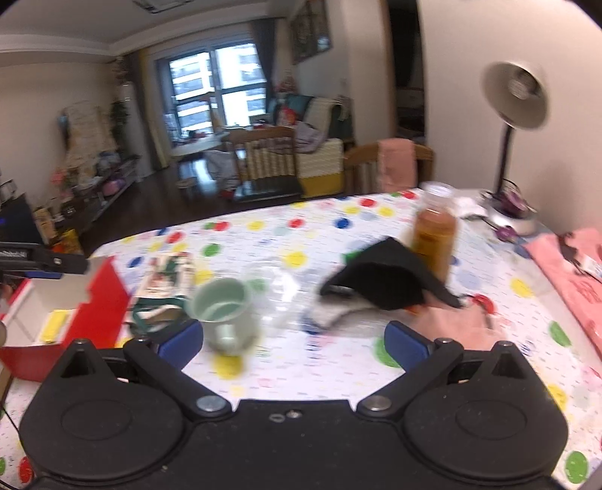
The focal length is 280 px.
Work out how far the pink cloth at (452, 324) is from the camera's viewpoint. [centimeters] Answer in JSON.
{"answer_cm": 24.7}
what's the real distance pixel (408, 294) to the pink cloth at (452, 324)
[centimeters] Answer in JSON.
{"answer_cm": 9.4}
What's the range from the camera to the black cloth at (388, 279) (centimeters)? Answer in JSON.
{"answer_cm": 33.5}
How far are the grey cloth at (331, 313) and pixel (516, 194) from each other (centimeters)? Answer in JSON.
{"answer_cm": 54.9}
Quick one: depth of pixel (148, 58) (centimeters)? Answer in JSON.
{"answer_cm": 332.3}
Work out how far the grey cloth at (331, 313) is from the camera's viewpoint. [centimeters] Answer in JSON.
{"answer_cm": 36.9}
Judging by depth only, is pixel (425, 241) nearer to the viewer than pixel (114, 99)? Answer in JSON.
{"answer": true}
